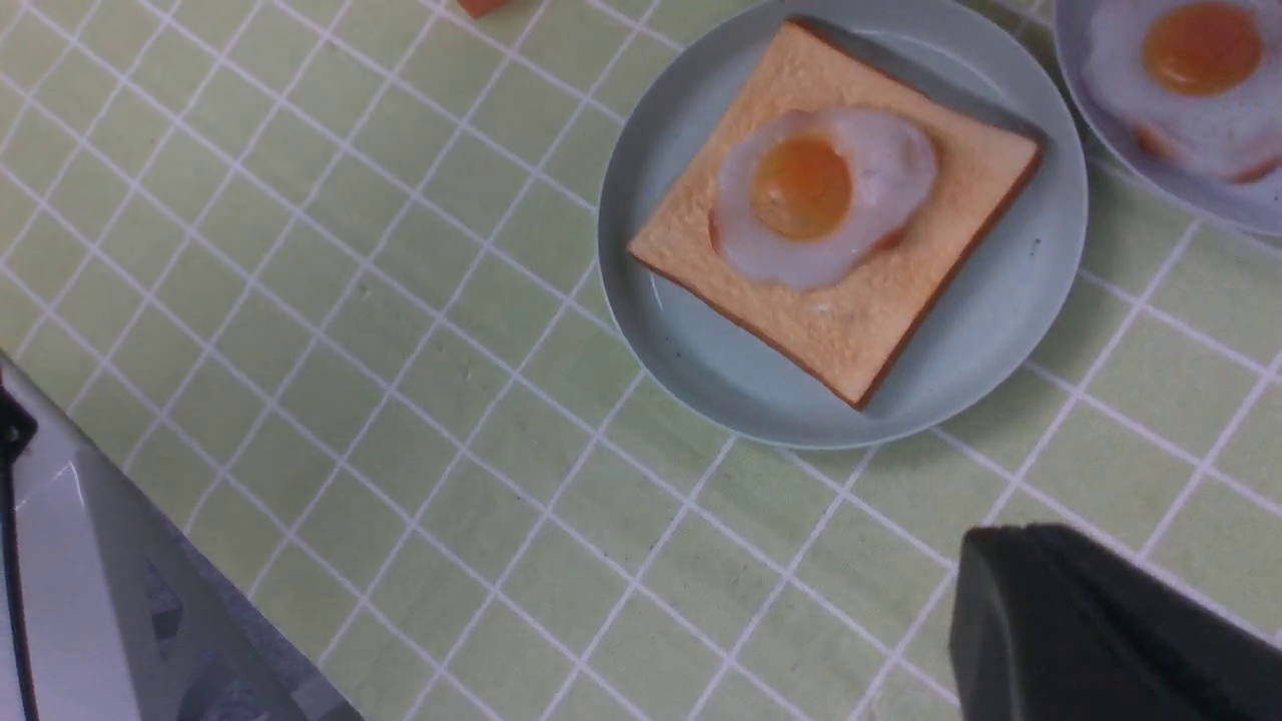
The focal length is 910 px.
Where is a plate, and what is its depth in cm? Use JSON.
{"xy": [923, 38], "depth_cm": 37.2}
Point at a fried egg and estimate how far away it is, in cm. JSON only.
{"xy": [825, 181], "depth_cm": 35.0}
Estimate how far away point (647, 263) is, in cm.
37.7
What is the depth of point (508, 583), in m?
0.389
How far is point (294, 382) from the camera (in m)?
0.437
